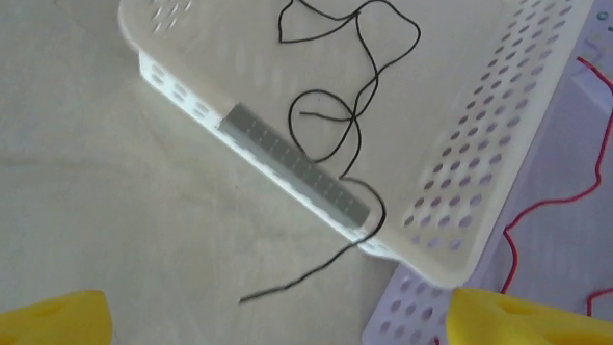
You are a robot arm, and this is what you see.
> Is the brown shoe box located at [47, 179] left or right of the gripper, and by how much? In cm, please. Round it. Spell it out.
No brown shoe box in this image
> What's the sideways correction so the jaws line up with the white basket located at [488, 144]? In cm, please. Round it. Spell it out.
Right by thirteen centimetres
